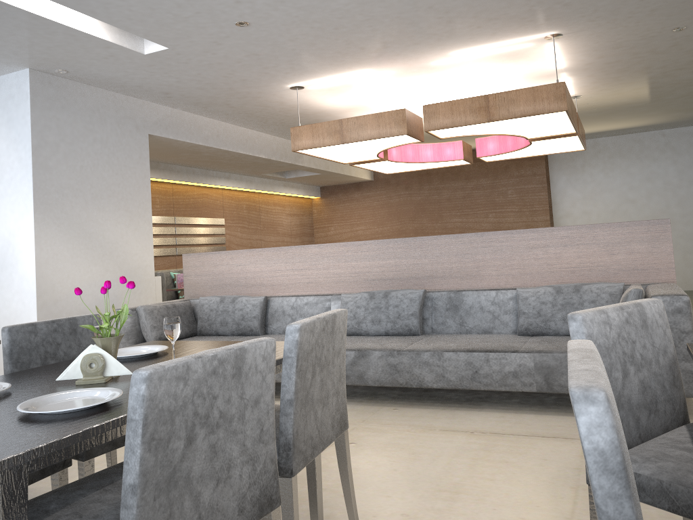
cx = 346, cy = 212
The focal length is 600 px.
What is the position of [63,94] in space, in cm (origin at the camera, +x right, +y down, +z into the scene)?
(-231, -96, 487)

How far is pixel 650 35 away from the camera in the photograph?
15.7 feet

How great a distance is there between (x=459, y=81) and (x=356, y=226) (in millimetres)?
5464

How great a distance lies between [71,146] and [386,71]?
2729 millimetres

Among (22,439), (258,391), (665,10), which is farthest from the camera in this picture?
(665,10)

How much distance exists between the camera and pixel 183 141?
6212 millimetres

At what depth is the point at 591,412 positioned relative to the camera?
698 mm

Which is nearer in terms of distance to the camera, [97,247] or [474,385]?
[474,385]

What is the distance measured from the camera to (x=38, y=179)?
181 inches

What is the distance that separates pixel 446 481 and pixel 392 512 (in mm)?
347

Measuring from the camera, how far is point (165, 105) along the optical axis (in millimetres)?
5951

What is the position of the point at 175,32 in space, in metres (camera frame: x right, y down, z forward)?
(-1.17, -1.23, 4.09)

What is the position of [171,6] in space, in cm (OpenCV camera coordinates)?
(-107, -126, 366)

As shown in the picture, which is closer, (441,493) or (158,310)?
(441,493)

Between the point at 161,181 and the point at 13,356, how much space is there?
5.87 m

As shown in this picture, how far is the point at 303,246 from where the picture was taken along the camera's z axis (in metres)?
4.72

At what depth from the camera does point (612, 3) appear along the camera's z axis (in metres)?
4.08

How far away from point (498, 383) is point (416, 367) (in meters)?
0.46

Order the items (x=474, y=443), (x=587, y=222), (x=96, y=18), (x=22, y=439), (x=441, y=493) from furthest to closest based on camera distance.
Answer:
1. (x=587, y=222)
2. (x=96, y=18)
3. (x=474, y=443)
4. (x=441, y=493)
5. (x=22, y=439)

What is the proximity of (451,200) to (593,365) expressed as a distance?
9520 mm

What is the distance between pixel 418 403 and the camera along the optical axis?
360cm

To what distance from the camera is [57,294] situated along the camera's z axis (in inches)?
183
